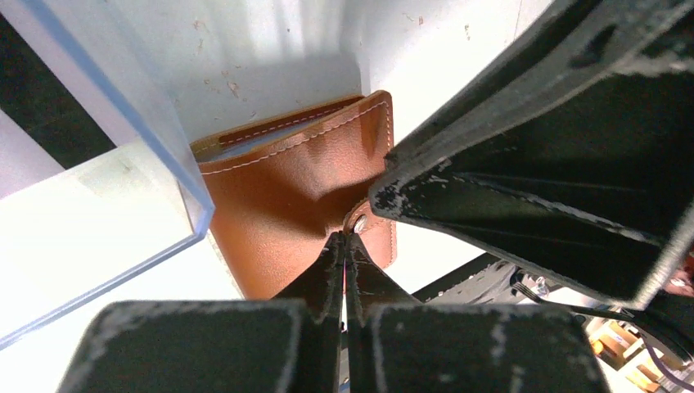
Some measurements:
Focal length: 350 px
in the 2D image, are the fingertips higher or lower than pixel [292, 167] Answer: Lower.
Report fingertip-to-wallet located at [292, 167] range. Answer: About 0.044 meters.
